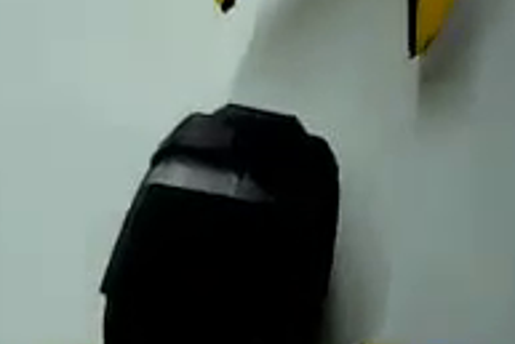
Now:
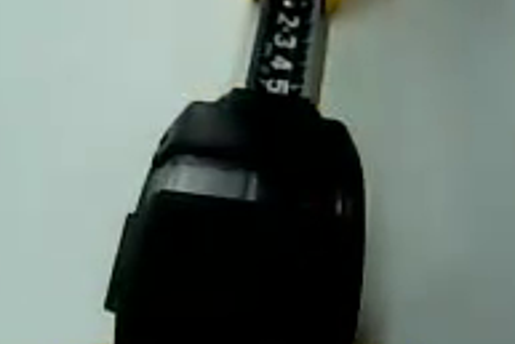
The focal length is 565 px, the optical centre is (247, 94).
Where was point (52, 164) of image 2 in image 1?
[75, 160]
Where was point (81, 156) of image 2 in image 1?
[103, 155]
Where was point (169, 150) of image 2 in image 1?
moved
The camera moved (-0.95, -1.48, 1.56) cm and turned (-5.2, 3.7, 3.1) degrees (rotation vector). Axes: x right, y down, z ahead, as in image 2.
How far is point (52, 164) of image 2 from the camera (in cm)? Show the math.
In image 1: (75, 160)
Lens distortion: too large to triangulate
Estimated depth ≈ 19.9 cm
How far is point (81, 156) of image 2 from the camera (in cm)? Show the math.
In image 1: (103, 155)
Lens distortion: too large to triangulate
Estimated depth ≈ 20.2 cm
